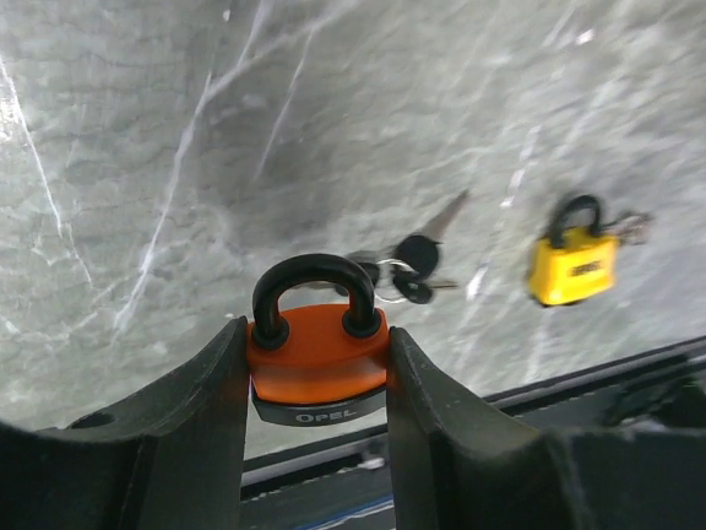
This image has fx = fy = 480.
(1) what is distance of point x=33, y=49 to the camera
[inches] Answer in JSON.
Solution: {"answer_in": 5.4}
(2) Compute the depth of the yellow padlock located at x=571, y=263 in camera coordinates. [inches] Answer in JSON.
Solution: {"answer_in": 11.0}
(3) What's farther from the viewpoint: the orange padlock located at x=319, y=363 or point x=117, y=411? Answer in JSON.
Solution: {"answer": "orange padlock located at x=319, y=363"}
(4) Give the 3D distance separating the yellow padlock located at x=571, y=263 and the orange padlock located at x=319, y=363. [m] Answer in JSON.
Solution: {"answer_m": 0.199}
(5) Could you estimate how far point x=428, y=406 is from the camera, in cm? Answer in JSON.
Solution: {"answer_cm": 8.6}
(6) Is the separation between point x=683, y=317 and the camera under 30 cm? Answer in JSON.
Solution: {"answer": false}
